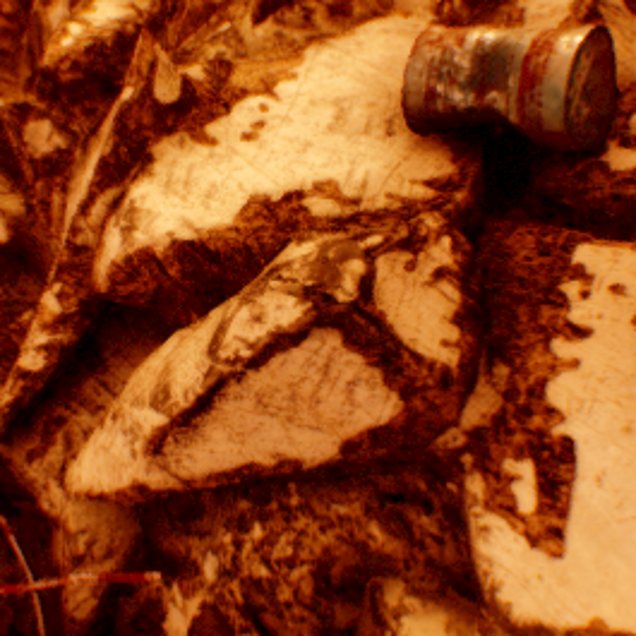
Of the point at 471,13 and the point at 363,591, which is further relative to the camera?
the point at 471,13

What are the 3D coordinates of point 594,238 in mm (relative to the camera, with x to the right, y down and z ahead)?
(1205, -365, 3566)

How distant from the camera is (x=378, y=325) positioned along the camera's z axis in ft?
10.2

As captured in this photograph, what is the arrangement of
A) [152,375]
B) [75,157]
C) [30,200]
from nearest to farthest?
[152,375] → [75,157] → [30,200]

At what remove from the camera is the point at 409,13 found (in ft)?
16.4

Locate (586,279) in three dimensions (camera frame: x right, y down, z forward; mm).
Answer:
(1156, -181, 3522)

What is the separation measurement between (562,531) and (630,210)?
1466mm

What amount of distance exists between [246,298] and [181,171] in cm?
115

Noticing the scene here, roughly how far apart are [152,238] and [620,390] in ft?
6.86

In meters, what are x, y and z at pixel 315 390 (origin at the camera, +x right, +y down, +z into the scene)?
(-0.03, 0.28, 3.15)

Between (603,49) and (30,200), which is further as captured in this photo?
(30,200)

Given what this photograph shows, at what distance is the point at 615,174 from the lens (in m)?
3.66

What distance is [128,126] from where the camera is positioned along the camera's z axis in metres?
3.91

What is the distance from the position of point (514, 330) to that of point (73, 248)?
2.25 m

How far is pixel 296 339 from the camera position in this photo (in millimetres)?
2963

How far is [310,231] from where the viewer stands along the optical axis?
3444 mm

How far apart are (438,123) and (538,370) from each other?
1282 millimetres

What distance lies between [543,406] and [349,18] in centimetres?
291

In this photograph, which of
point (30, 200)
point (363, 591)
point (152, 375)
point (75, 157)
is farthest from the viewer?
point (30, 200)

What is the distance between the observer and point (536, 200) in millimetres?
3973

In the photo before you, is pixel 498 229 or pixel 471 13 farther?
pixel 471 13

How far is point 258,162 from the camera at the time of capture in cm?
387

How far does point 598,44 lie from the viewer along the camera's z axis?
346cm
